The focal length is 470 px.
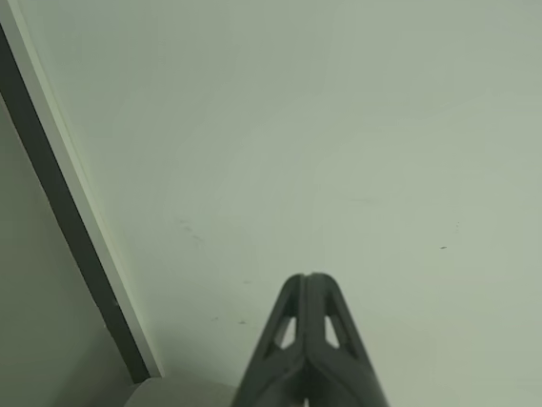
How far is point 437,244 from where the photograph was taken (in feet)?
2.061

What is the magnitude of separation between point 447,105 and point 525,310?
322 millimetres

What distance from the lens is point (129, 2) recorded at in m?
0.573

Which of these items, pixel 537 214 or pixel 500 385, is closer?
pixel 537 214

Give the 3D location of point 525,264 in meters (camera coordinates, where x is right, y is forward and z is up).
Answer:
(0.355, 0.607, -0.083)

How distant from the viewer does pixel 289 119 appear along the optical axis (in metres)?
0.610

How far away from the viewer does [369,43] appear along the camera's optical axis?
0.564 m

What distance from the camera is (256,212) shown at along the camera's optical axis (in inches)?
26.29

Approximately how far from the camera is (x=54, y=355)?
2.345ft

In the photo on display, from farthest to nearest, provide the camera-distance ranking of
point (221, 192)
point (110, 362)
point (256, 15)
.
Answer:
point (110, 362)
point (221, 192)
point (256, 15)

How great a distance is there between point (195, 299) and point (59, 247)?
230mm

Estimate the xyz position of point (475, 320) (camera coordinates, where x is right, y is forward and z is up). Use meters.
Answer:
(0.310, 0.653, -0.175)

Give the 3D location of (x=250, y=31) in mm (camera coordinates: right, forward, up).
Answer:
(-21, 573, 198)

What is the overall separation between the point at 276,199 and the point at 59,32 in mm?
334

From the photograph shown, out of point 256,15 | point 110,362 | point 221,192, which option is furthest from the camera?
point 110,362

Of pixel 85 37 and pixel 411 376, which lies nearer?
pixel 85 37

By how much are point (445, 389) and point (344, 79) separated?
516 mm

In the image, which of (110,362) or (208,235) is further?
(110,362)

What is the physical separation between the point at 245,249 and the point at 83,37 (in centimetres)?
34.0

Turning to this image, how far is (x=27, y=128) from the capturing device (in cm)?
65.4

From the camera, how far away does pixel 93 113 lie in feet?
2.076

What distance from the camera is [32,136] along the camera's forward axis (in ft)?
2.159

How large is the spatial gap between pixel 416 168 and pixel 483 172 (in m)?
0.086
